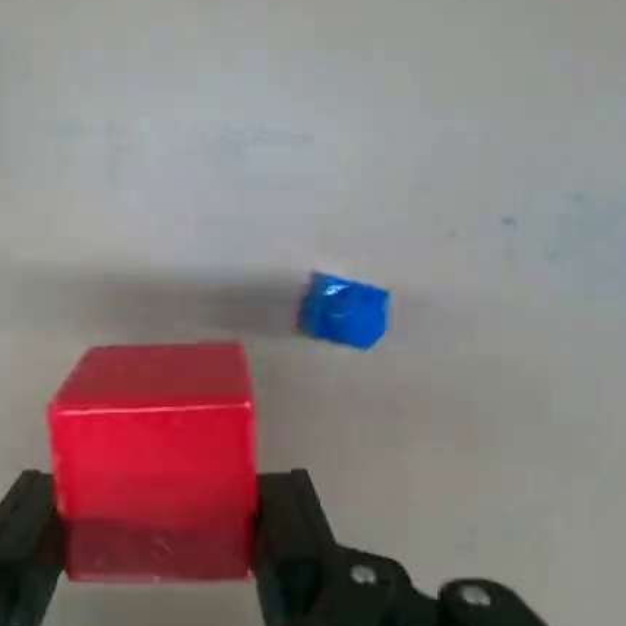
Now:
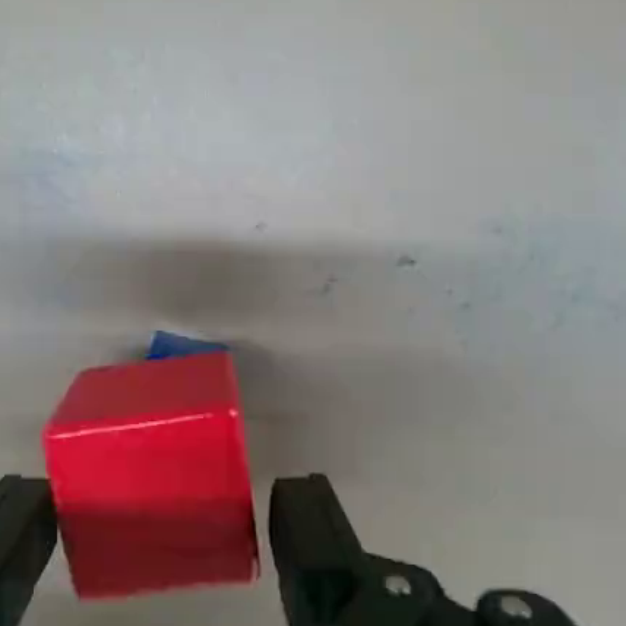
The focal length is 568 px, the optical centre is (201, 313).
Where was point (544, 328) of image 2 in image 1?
[611, 275]
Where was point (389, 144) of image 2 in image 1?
[500, 130]
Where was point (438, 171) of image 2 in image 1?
[535, 152]
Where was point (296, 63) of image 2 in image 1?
[434, 68]
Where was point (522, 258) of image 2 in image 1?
[596, 220]
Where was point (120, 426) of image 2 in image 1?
moved
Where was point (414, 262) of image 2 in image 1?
[514, 221]
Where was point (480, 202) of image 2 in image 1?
[566, 176]
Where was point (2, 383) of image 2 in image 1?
[192, 308]
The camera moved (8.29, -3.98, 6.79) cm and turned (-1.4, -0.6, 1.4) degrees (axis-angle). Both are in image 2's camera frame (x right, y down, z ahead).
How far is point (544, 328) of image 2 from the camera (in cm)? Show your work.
In image 1: (611, 275)
Lens distortion: small
Corrected for the turn = (611, 275) rotated by (1.4, 0.6, -1.4) degrees = (620, 251)
Shift in y = 251 - 328 = -77 px
Pixels from centre = 251 - 313 = -62 px
Depth = (focal length * move down - pixels from centre * move ahead) / shift = (568 * (-3.98) - (-62) * 6.79) / (-77) = (-2260.64 - (-420.98)) / (-77) = -1839.66 / (-77) = 23.9 cm
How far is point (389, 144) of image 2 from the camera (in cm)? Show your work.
In image 1: (500, 130)
Lens distortion: small
Corrected for the turn = (500, 130) rotated by (1.4, 0.6, -1.4) degrees = (505, 106)
Shift in x = 505 - 389 = 116 px
Pixels from centre = 505 - 201 = 304 px
Depth = (focal length * move right - pixels from centre * move ahead) / shift = (568 * 8.29 - 304 * 6.79) / 116 = (4708.72 - 2064.16) / 116 = 2644.56 / 116 = 22.8 cm
